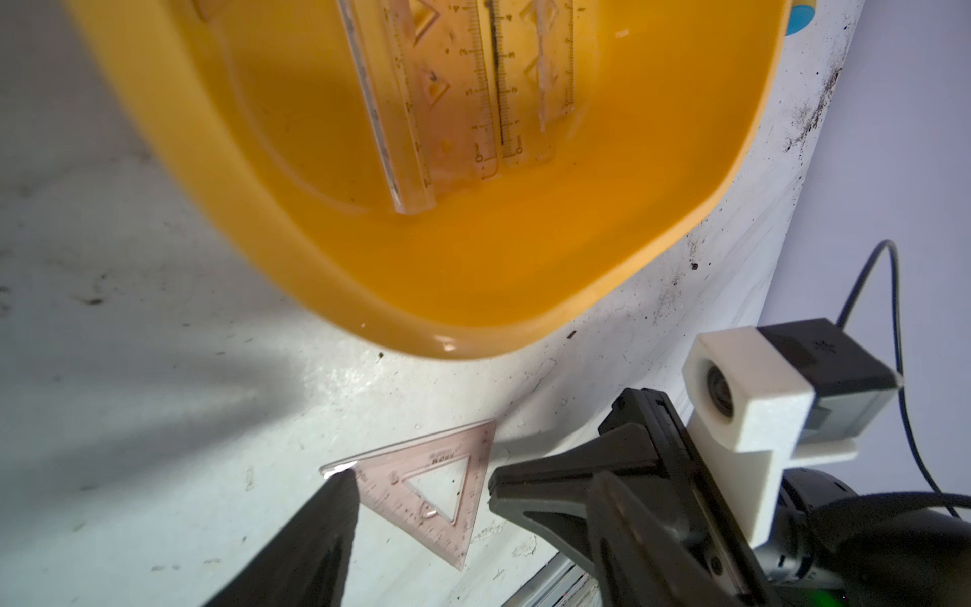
How far is the ruler at (x=386, y=469) displaced sideways from the gripper fingers? Use a full sentence. Answer: The lateral shift required before the jaws line up with the ruler at (x=386, y=469) is 3.8 centimeters left.
How far into the scene is the ruler at (x=386, y=469), counting from the camera? Use a full sentence. Answer: The picture puts the ruler at (x=386, y=469) at a depth of 13.9 centimeters.
